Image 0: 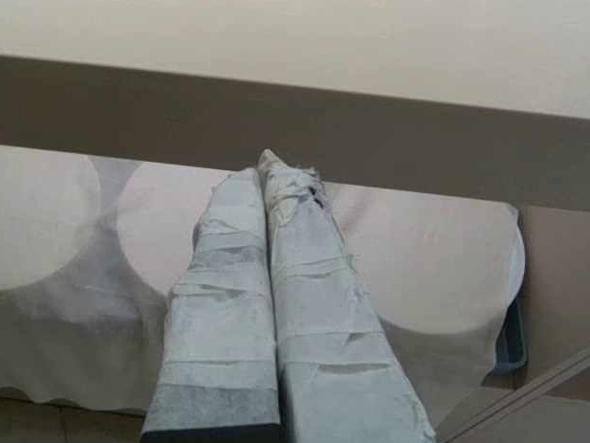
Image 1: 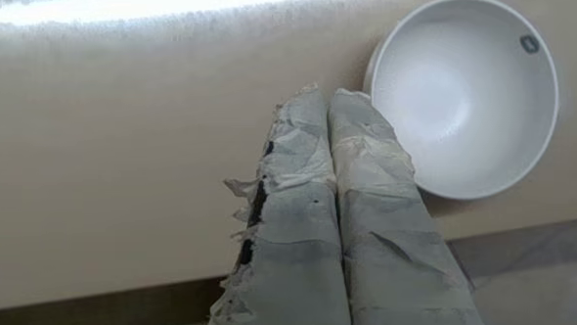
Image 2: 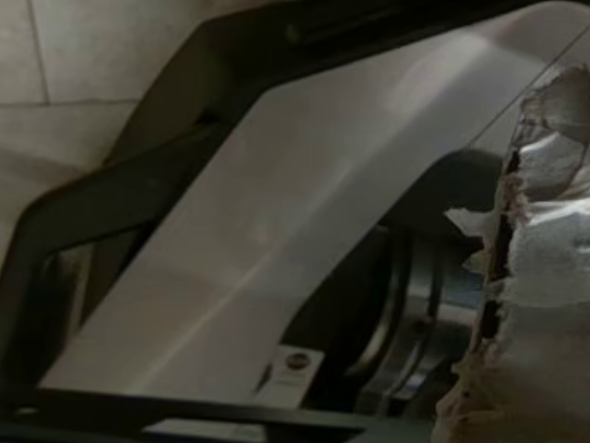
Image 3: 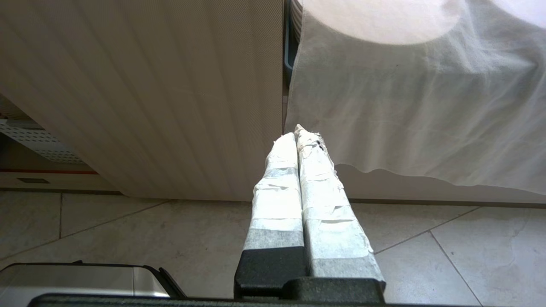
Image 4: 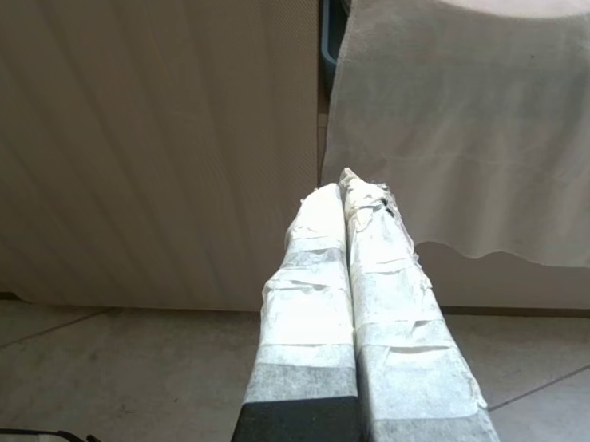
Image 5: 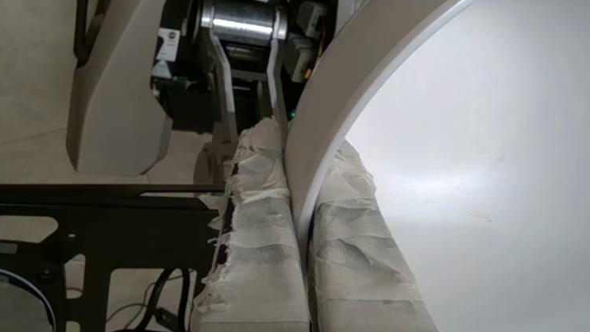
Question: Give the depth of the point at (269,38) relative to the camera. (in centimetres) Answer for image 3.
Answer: 29.8 cm.

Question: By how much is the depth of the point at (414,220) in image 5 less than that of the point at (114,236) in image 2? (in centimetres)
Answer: 35.9 cm.

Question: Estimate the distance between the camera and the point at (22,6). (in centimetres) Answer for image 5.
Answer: 101.3 cm.

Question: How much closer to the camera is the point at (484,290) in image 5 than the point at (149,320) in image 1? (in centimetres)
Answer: 112.0 cm.

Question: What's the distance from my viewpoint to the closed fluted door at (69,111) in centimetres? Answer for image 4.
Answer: 38.6 cm.

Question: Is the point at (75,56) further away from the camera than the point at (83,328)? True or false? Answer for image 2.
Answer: True.

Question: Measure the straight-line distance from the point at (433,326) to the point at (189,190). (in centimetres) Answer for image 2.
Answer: 18.7 cm.

